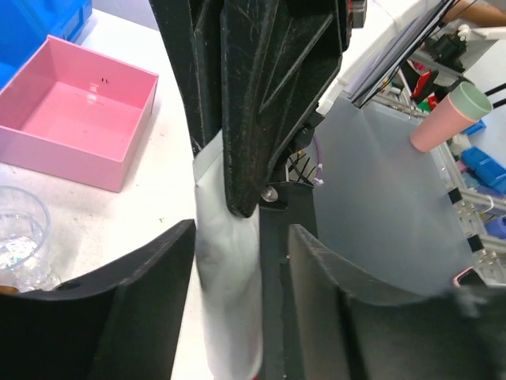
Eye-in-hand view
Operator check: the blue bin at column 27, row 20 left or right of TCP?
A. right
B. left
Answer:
B
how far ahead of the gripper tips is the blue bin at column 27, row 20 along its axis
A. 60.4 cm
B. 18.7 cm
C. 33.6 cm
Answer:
C
